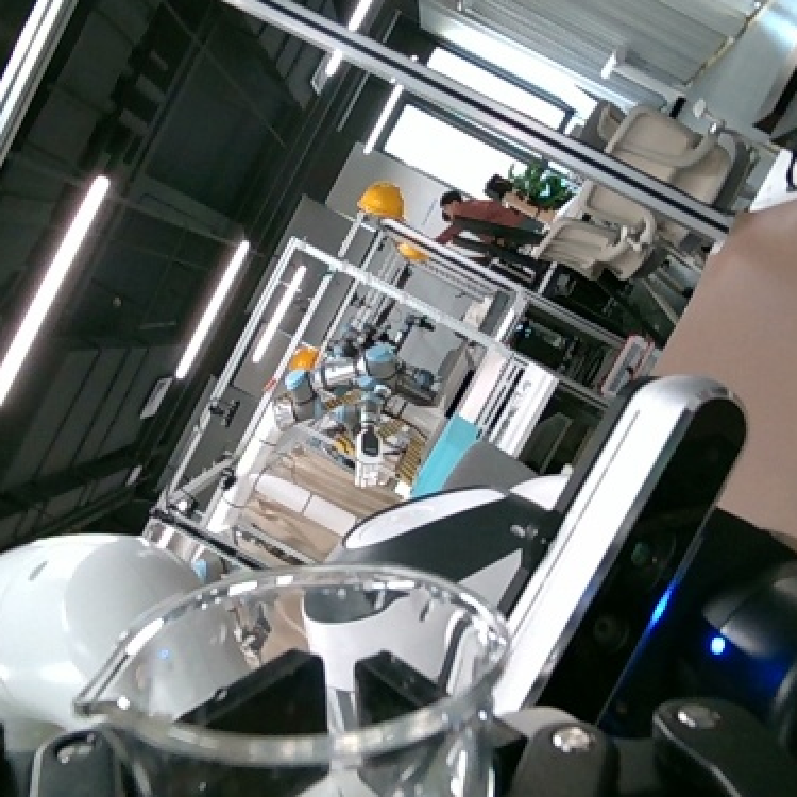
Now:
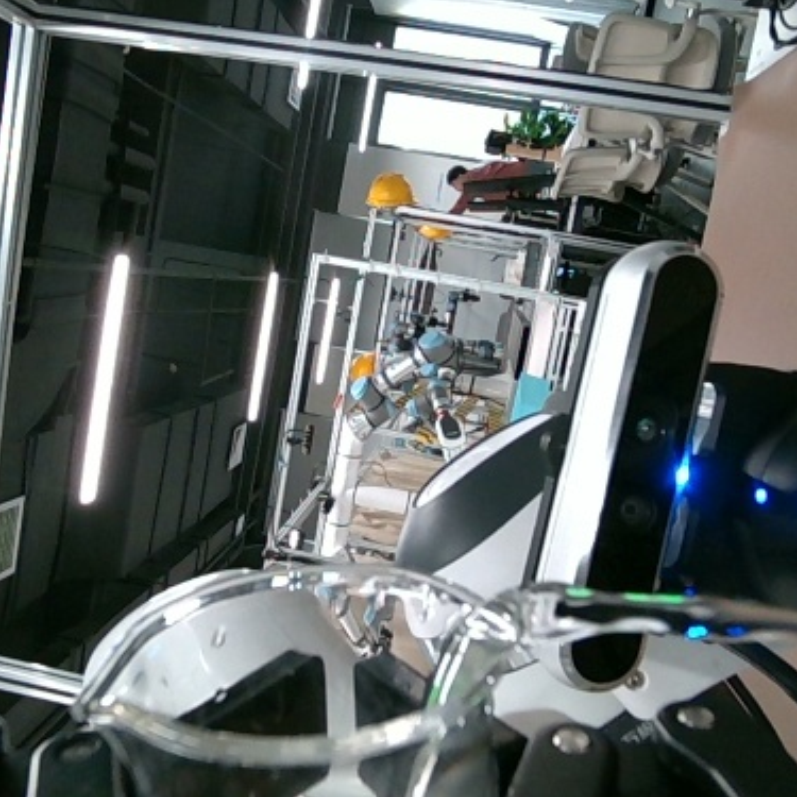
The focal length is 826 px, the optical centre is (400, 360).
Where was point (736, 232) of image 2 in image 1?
[701, 349]
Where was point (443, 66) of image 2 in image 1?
[468, 99]
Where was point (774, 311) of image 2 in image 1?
hidden
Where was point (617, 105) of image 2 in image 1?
[621, 190]
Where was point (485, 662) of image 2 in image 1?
moved
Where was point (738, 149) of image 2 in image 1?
[725, 271]
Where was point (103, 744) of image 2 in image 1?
on the gripper
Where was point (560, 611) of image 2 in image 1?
moved
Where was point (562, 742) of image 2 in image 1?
on the gripper
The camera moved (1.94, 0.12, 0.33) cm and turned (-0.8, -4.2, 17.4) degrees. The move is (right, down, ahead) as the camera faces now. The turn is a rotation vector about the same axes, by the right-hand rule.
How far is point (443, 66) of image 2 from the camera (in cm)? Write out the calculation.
Same point in image 1: (468, 99)
Lens distortion: small
Without the rotation = (468, 99) rotated by (0.8, 4.2, -17.4) degrees = (445, 67)
Parallax in x = 445 − 443 = 2 px, too small to triangulate
Depth by eye ≈ 129.0 cm
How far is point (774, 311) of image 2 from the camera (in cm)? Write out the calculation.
Same point in image 1: hidden, so can't triangulate
Depth by eye ≈ 91.2 cm
